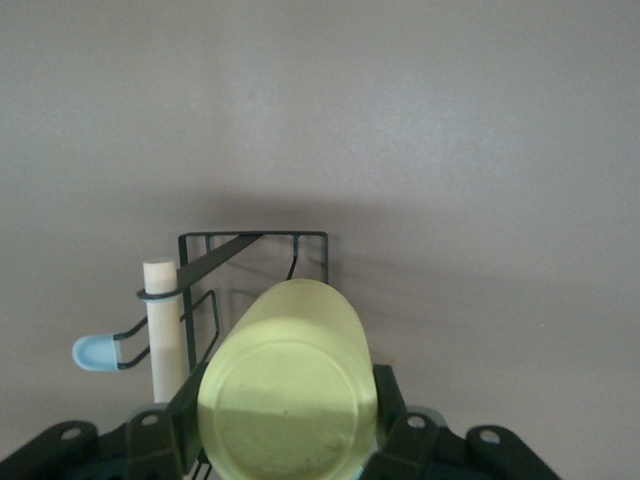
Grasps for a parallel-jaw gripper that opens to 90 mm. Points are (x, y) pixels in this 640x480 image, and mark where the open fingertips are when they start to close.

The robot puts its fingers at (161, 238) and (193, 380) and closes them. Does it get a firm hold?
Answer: Yes

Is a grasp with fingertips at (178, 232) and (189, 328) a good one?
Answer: No

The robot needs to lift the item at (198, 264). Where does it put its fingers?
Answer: [[144, 307], [233, 302]]

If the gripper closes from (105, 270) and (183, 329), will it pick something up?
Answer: No

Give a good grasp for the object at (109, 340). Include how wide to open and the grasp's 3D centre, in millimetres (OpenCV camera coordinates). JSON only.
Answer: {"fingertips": [[101, 306], [149, 367]], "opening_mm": 47, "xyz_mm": [-120, 58, 233]}

